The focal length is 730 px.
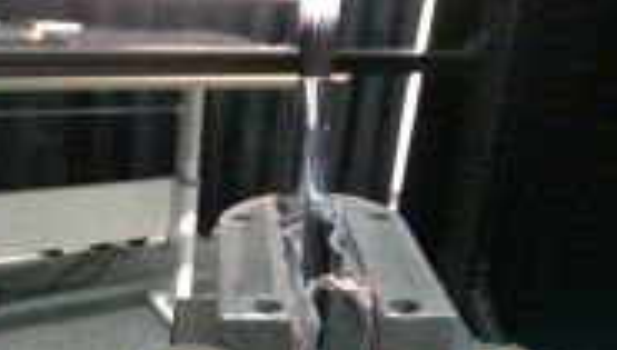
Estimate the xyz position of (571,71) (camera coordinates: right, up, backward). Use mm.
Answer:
(480, 187, -1404)

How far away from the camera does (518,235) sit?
151.9 cm

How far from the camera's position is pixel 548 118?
1447 mm

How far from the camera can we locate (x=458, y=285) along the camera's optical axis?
5.145 ft

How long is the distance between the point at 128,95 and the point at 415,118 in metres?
0.858

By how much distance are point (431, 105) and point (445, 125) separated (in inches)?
2.01

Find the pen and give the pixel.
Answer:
[315,121]

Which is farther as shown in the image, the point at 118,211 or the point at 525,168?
the point at 118,211

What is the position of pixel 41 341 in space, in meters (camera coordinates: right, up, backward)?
(-0.664, -0.414, -1.720)

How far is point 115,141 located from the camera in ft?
6.644

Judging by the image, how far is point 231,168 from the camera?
2.407 m

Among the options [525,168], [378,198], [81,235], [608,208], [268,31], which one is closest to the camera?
[608,208]

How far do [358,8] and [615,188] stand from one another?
1.247 metres

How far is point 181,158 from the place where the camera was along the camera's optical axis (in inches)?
69.71

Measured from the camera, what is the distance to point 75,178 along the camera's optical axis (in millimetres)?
1985

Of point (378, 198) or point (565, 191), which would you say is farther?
point (378, 198)

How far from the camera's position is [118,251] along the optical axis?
2.298 metres

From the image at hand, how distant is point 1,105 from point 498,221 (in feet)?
4.047
